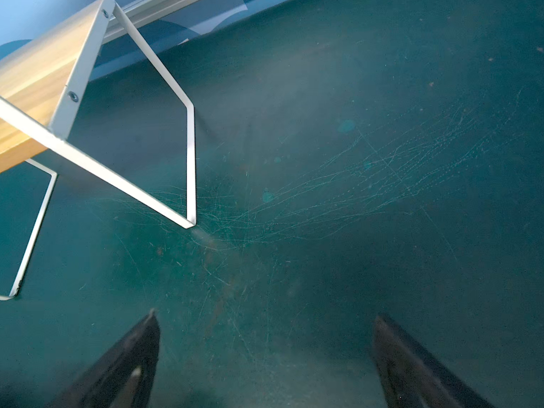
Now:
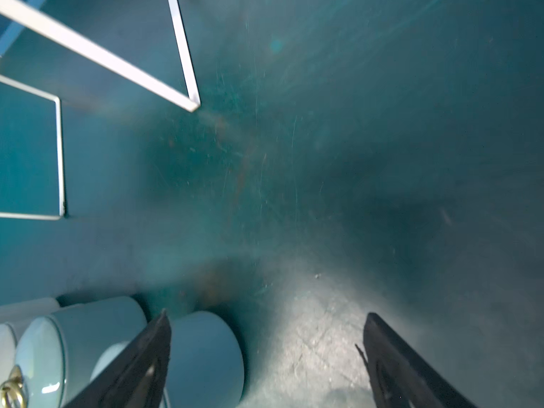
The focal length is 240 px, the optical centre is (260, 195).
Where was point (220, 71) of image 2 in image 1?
[218, 202]
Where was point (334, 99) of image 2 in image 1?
[308, 255]
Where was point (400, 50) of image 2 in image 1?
[358, 233]
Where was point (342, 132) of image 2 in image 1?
[312, 285]
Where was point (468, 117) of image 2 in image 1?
[405, 301]
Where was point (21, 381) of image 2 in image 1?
out of view
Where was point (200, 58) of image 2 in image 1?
[204, 186]
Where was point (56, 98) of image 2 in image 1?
[53, 173]
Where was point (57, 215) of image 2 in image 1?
[6, 296]
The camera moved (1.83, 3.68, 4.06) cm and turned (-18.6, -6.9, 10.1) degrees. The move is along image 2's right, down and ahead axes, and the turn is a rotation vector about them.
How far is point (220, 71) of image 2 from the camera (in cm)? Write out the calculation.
Same point in image 1: (218, 202)
Lens distortion: small, but non-square pixels can throw off triangulation
Estimated depth ≈ 24.4 cm
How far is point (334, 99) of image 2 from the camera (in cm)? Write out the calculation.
Same point in image 1: (308, 255)
Lens distortion: small, but non-square pixels can throw off triangulation
Estimated depth ≈ 18.4 cm
